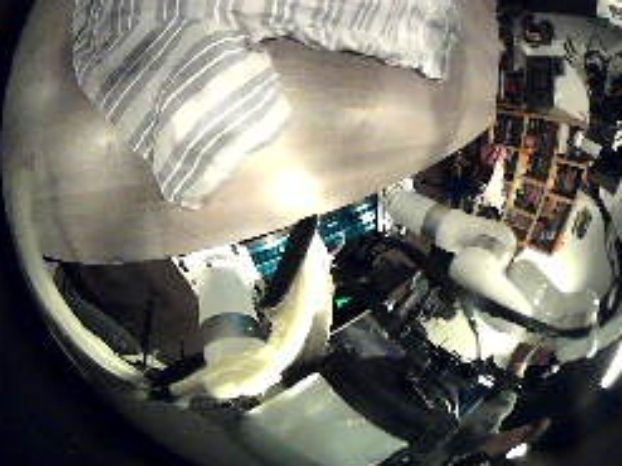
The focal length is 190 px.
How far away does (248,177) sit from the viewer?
22.1 cm

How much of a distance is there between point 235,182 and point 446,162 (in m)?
2.377

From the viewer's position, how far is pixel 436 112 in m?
0.289

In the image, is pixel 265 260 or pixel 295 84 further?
pixel 265 260

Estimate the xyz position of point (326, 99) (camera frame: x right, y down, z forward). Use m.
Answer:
(0.014, -0.164, 0.199)

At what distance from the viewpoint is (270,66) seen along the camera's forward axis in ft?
0.477

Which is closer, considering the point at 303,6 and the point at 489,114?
the point at 303,6

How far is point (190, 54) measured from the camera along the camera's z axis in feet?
0.334

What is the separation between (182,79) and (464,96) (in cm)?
60.1

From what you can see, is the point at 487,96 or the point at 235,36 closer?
the point at 235,36

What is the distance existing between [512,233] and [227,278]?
0.541 metres

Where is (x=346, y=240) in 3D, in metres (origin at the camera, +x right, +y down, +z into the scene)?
(0.086, 0.021, 0.490)

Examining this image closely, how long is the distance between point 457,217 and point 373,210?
20.6cm

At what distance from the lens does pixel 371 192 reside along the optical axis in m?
0.322

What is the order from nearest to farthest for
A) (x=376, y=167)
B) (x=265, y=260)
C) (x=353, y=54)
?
(x=353, y=54) < (x=376, y=167) < (x=265, y=260)

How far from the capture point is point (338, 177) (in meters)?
0.275

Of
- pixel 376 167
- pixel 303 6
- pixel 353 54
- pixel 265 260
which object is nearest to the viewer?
pixel 303 6

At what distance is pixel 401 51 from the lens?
0.164 m

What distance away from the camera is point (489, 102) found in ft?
1.254

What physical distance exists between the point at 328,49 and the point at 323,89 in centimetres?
5.2

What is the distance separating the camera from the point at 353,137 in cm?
24.6

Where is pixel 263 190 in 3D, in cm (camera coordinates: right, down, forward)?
(-6.1, -5.0, 23.8)

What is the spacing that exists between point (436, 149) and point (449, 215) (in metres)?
0.157
